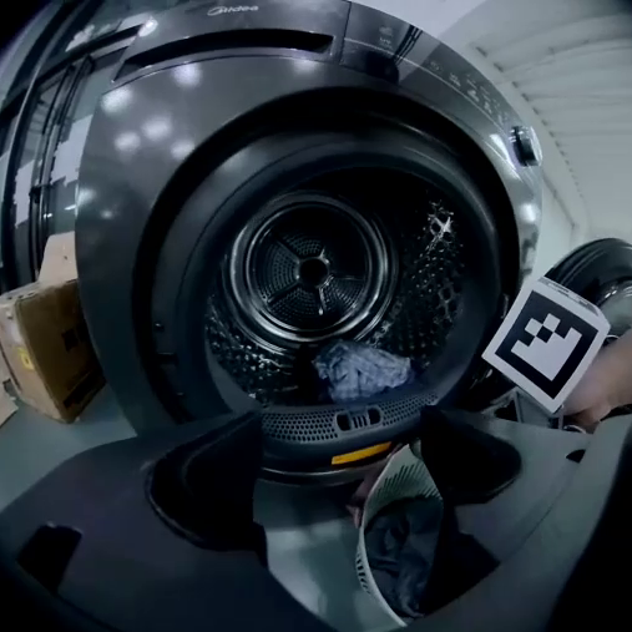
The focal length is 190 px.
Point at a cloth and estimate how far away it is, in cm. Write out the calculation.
Position in the image: (357, 370)
Opposite edges: (321, 377), (402, 357)
Span in the image = √((402 - 321)² + (377 - 357)²) = 83 px
Actual span ≈ 20.9 cm
Distance from the camera = focal length × actual span / span in the image = 190 × 20.9 / 83 = 47.8 cm
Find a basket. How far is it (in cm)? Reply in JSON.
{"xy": [404, 478], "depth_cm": 29.9}
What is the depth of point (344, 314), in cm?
68.6
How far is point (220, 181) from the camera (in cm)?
9.7
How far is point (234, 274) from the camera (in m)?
0.509
